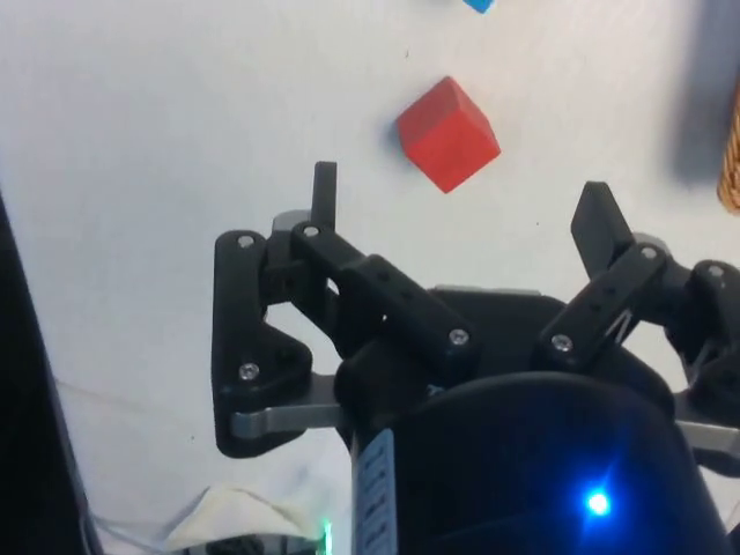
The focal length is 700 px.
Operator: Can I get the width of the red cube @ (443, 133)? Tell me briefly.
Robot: Roughly 0.059 m.
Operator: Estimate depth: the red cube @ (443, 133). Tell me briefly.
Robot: Its depth is about 0.475 m.
